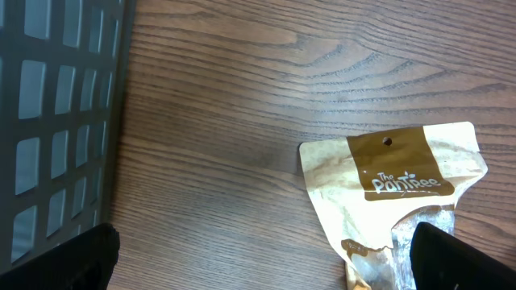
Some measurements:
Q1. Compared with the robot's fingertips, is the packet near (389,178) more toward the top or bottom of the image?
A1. top

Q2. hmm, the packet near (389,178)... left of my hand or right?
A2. right

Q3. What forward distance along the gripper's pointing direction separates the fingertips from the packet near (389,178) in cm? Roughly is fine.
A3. about 11 centimeters

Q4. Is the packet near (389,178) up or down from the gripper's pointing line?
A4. down

